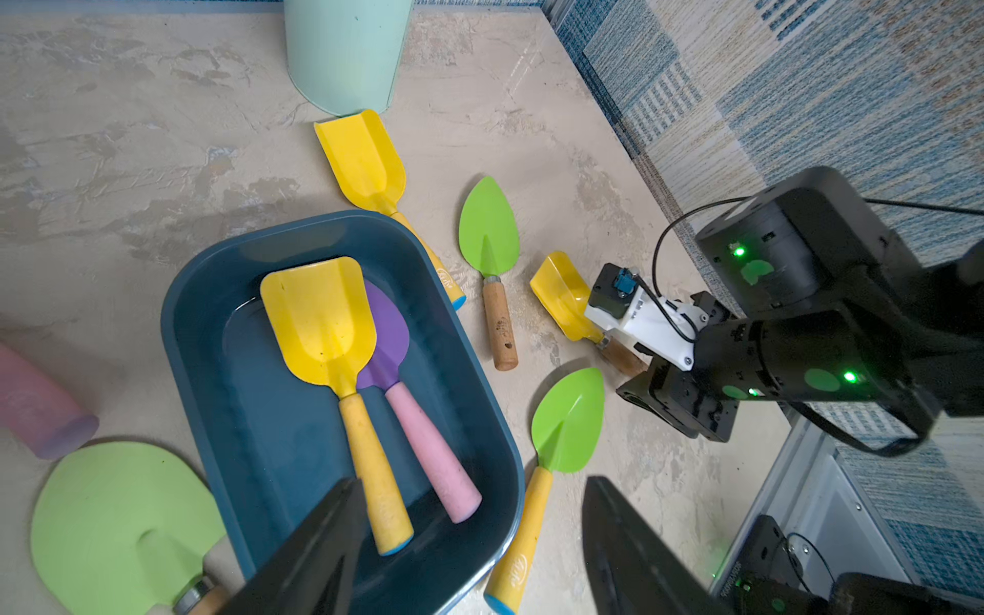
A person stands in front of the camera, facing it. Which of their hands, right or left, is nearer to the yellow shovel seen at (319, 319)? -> Right.
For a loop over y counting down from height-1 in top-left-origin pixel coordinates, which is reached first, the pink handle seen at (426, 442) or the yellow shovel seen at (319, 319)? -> The pink handle.
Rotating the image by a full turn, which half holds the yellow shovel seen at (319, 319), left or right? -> Left.
